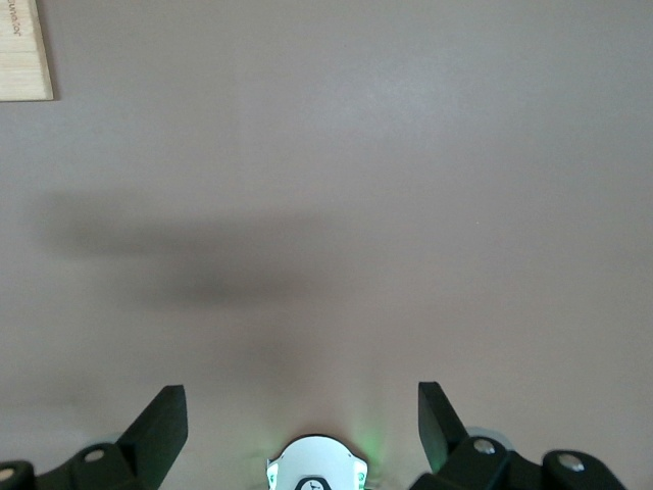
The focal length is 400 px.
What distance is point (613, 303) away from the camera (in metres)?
0.658

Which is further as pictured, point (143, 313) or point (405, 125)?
point (143, 313)

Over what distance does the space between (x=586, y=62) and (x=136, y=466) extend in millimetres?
708

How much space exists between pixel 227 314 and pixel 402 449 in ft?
1.363

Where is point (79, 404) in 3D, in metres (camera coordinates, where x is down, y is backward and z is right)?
(0.296, -0.732, -0.468)

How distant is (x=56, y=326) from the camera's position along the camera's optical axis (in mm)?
691

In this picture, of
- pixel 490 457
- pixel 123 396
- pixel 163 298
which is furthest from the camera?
pixel 123 396

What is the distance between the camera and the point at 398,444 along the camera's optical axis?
29.03 inches

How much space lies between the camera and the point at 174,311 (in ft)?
2.232

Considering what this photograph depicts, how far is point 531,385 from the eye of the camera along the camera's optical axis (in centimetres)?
70.0

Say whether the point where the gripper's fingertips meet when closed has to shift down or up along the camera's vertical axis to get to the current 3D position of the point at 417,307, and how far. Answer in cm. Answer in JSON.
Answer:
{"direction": "down", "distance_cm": 4.4}

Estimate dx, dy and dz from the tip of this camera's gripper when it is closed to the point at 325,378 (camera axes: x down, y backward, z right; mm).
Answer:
(176, -542, 5)

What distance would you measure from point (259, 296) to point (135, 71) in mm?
395

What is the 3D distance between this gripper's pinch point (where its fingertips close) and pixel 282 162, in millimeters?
492

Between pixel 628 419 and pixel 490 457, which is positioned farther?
pixel 628 419

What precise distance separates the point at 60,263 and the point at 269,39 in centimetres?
50.3

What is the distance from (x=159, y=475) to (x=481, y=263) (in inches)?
23.85

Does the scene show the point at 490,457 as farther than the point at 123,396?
No

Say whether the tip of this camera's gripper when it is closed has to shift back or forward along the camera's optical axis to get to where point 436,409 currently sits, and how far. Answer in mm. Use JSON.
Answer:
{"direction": "back", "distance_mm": 38}

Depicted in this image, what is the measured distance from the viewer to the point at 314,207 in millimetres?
630

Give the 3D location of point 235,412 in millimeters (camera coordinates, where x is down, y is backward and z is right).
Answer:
(308, -729, -174)

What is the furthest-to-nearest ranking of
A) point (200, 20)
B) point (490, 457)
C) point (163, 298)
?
point (163, 298) > point (200, 20) > point (490, 457)

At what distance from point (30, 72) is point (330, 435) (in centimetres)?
76.8

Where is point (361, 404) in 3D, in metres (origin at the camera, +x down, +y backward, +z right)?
(0.288, -0.717, 0.059)

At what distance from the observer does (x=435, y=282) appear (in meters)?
0.656

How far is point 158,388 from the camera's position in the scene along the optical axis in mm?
718

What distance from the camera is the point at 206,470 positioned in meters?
0.763
